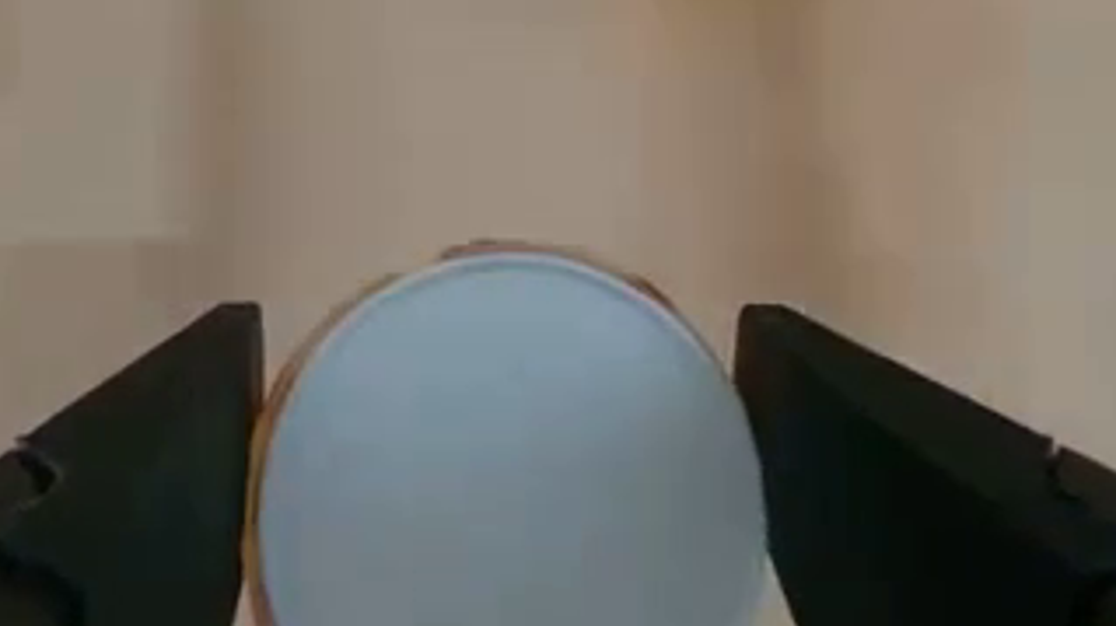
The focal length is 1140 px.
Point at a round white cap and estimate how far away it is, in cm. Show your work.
Pixel: (509, 491)
Opposite edges: (257, 514), (760, 514)
Size in pixels = 760 - 257 = 503 px
Real size ≈ 4.3 cm
Distance from the camera = focal length · real size / size in pixels = 1140 · 4.3 / 503 = 9.7 cm
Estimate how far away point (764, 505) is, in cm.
9.9
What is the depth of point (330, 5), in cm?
25.9
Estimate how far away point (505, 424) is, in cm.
9.8
